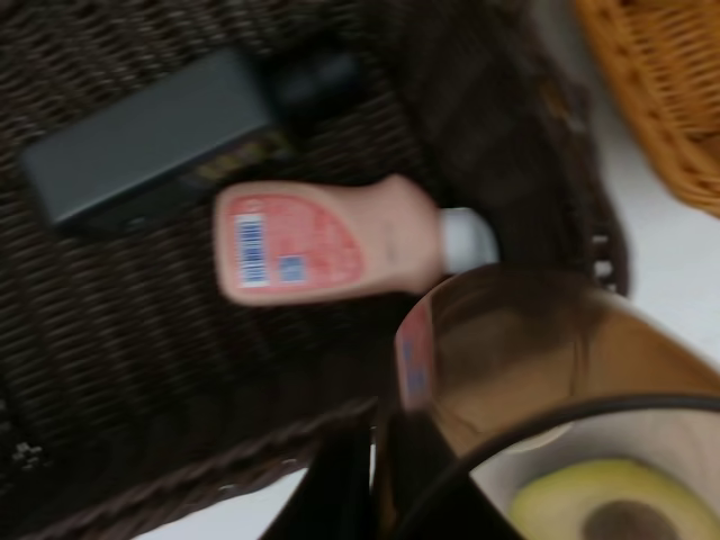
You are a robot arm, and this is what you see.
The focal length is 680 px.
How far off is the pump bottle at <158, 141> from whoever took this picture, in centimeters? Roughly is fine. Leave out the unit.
26
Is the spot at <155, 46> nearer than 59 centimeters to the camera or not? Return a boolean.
True
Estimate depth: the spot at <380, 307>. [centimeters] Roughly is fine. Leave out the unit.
31
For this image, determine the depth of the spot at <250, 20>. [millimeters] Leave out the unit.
302
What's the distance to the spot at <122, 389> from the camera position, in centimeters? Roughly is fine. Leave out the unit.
32
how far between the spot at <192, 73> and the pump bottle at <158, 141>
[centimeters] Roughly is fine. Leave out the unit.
3
